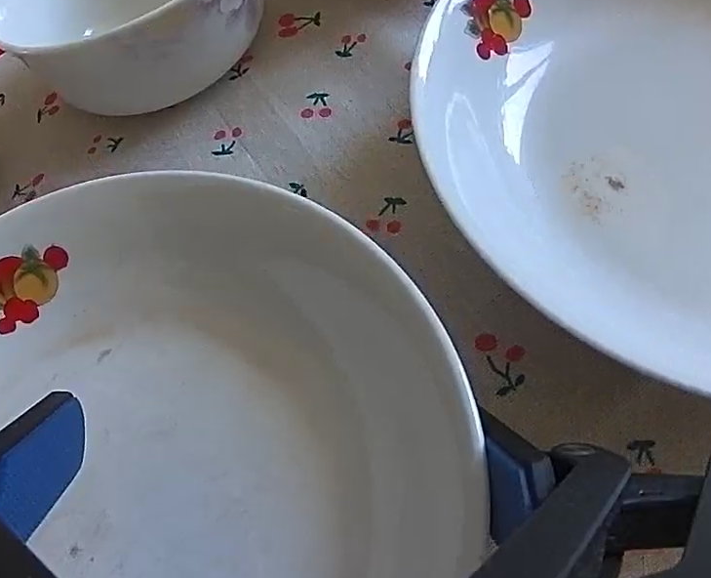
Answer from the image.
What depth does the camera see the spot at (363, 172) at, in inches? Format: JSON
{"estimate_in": 9}
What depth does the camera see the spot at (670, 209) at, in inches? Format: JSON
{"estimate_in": 8}
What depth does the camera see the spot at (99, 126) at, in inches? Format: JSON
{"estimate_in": 10}
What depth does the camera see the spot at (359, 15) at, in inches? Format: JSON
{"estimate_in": 10}
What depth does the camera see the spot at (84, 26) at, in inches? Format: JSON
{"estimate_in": 11}
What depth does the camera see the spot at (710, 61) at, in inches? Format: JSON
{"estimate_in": 9}
